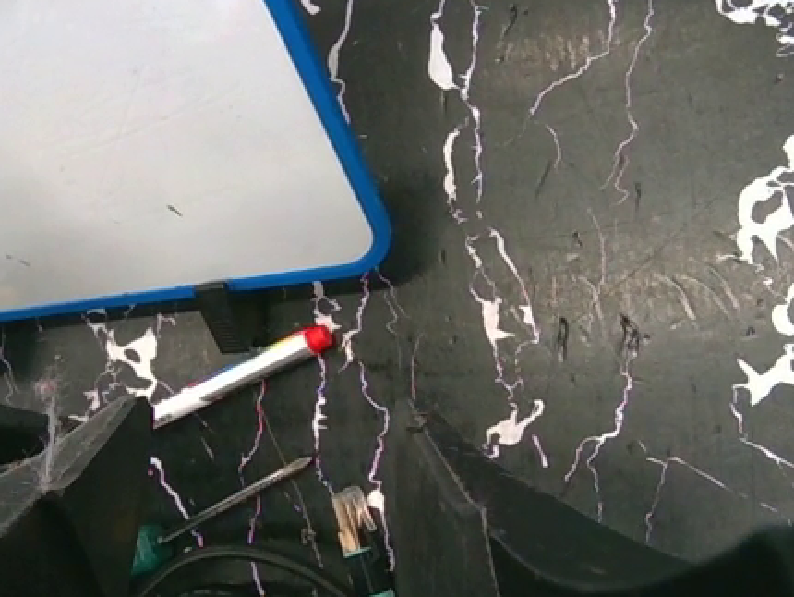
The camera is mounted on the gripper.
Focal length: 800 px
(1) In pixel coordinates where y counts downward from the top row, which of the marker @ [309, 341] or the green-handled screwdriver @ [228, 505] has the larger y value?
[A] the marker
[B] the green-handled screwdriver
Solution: B
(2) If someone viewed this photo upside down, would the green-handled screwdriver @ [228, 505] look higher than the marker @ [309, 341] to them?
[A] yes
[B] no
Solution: A
